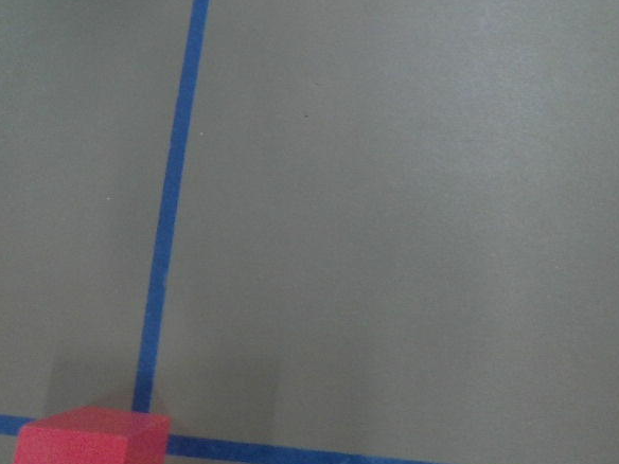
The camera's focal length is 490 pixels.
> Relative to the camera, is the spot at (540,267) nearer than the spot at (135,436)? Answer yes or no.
No
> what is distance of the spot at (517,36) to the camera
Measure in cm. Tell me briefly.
Close to 28.2 cm.
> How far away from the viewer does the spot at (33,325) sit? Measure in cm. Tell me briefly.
Close to 27.7 cm.
